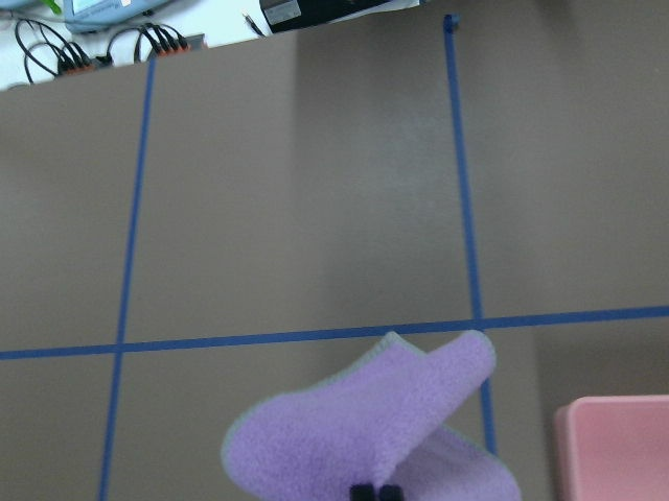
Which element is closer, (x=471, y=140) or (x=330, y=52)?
(x=471, y=140)

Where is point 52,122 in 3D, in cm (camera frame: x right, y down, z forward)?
(-39.7, -17.8, 67.6)

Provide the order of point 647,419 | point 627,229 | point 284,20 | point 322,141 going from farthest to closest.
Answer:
point 284,20 > point 322,141 > point 627,229 > point 647,419

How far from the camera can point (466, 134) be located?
53.9cm

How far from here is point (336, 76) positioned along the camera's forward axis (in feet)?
1.96

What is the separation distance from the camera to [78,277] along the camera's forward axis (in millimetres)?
595

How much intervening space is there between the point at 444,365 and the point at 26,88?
0.77 metres

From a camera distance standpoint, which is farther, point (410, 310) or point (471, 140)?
point (471, 140)

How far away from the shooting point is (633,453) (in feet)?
1.38

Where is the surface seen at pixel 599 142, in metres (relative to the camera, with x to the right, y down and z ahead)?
(0.276, -0.112, 0.505)

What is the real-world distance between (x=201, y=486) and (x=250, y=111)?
0.43 meters

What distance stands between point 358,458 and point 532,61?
0.52m

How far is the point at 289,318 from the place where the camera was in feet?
1.72

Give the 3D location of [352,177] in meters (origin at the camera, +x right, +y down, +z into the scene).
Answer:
(0.019, -0.082, 0.554)

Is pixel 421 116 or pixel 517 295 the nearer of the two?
pixel 517 295

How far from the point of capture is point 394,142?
0.56 meters

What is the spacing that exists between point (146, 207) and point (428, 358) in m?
0.50

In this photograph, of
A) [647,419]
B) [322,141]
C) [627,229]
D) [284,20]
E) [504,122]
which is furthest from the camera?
[284,20]

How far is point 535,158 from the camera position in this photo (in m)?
0.52

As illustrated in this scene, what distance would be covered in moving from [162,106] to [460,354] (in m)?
0.58

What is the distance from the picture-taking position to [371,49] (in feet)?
1.96

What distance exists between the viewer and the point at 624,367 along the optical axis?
0.44 m

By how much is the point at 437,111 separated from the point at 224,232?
0.28 m
